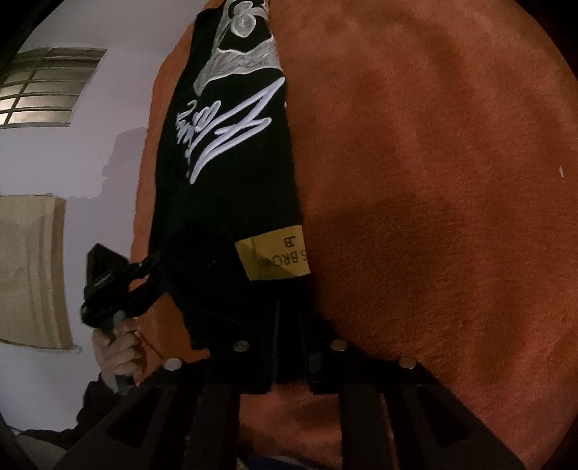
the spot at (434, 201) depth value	8.5 cm
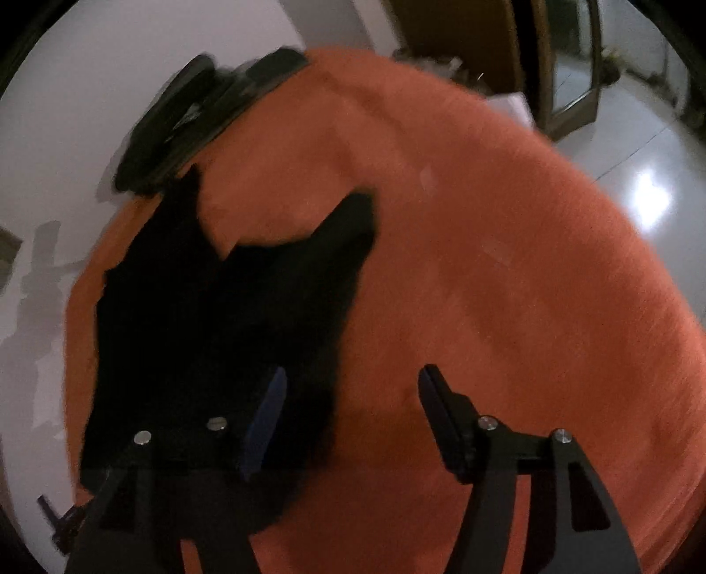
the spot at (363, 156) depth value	24.7 cm
